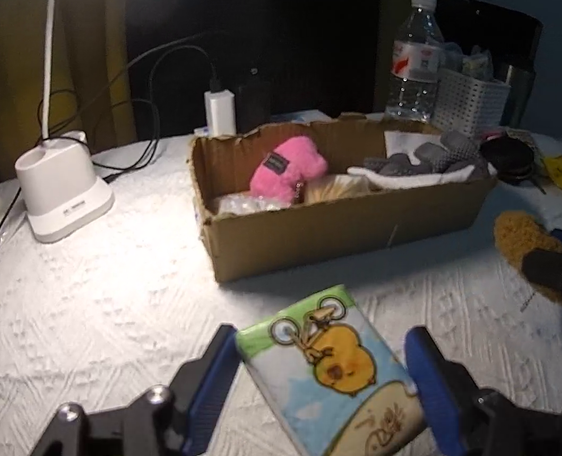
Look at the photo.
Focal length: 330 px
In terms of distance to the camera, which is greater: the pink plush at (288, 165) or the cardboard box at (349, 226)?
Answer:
It would be the pink plush.
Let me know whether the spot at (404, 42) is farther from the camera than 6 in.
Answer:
Yep
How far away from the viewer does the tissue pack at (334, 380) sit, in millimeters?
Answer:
Close to 94 mm.
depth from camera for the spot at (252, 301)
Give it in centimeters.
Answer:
Maybe 22.9 cm.
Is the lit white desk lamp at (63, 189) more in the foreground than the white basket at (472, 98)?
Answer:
Yep
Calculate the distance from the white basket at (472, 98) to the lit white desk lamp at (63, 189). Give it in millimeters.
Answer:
I'd say 575 mm.
